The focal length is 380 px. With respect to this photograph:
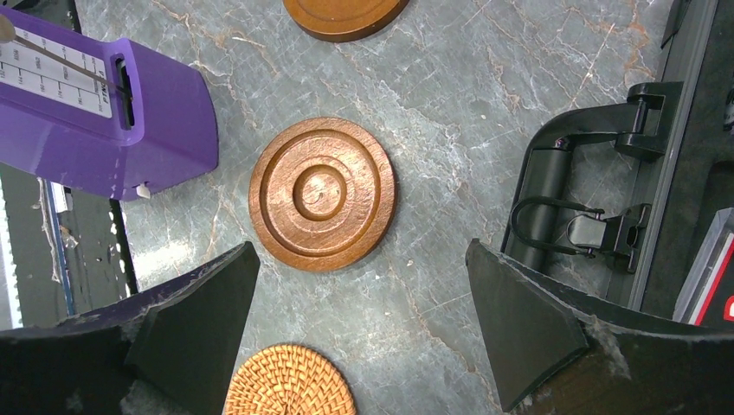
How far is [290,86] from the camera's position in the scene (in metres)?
0.291

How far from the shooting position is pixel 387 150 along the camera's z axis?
0.264 m

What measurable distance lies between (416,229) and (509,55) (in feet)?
0.436

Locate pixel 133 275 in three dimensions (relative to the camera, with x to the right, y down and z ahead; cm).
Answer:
(-19.3, 5.6, 30.9)

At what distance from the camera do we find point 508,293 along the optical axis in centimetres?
10.7

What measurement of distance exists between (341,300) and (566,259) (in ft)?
0.480

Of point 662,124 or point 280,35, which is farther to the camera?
point 280,35

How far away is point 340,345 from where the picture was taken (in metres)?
0.256

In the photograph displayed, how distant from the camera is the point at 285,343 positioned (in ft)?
0.871

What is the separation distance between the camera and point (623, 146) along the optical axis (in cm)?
18.6

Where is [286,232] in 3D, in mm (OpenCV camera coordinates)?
(-56, 17, 268)

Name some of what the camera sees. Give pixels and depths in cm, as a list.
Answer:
- woven coaster (290,380): 25.6 cm
- wood coaster (322,194): 26.7 cm

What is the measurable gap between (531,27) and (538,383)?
240 mm

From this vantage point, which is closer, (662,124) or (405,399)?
(662,124)

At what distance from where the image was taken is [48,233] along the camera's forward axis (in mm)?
334

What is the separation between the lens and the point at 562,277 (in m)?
0.225

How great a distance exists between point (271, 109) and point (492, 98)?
0.542 ft

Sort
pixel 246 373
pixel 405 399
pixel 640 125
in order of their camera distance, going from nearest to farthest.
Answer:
1. pixel 640 125
2. pixel 405 399
3. pixel 246 373
